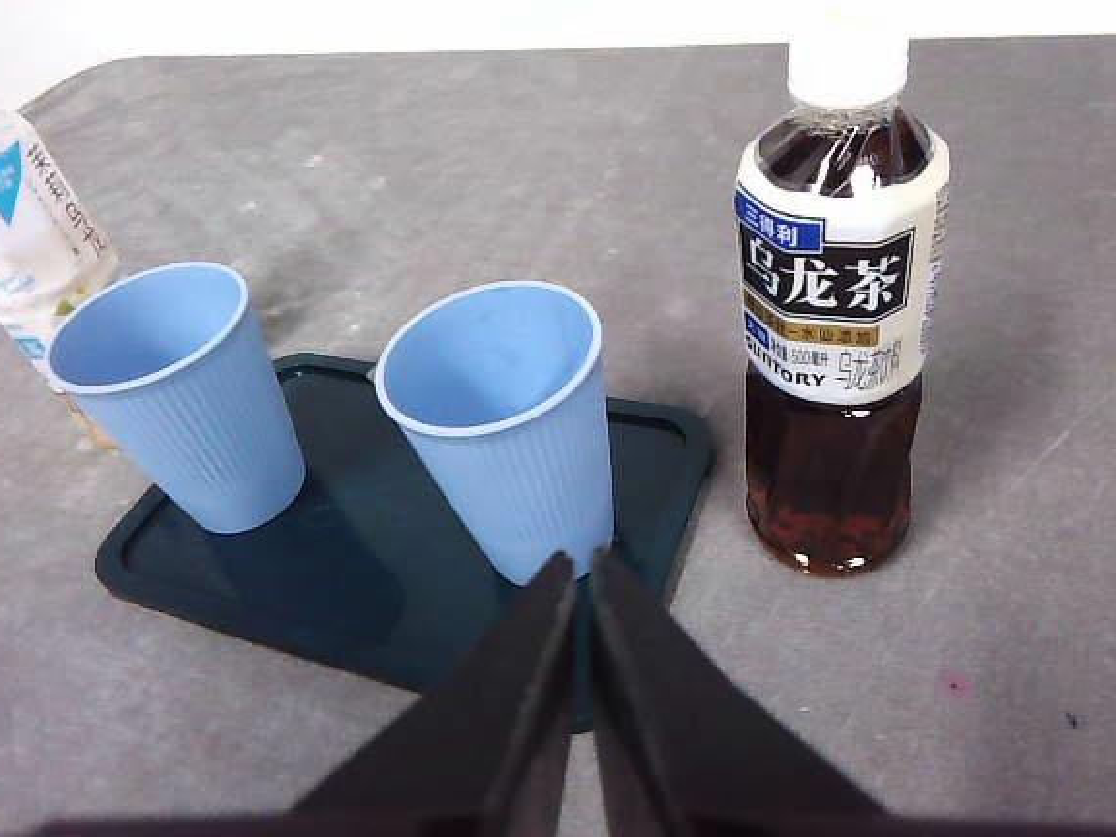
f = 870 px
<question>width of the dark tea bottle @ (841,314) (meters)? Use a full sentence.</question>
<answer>The dark tea bottle @ (841,314) is approximately 0.054 meters in width.</answer>
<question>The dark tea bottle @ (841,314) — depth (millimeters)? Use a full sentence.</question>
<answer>Relative to the camera, the dark tea bottle @ (841,314) sits at a depth of 249 millimeters.</answer>
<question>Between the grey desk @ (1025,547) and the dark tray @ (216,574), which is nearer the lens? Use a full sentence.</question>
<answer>Of the grey desk @ (1025,547) and the dark tray @ (216,574), the one nearer the lens is the grey desk.</answer>
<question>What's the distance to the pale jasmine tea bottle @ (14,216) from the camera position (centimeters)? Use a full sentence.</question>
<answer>The pale jasmine tea bottle @ (14,216) has a depth from the camera of 40.1 centimeters.</answer>
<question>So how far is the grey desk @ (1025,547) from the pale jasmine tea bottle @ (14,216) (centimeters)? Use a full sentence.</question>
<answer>The pale jasmine tea bottle @ (14,216) lies at a distance from the grey desk @ (1025,547) of about 45.5 centimeters.</answer>
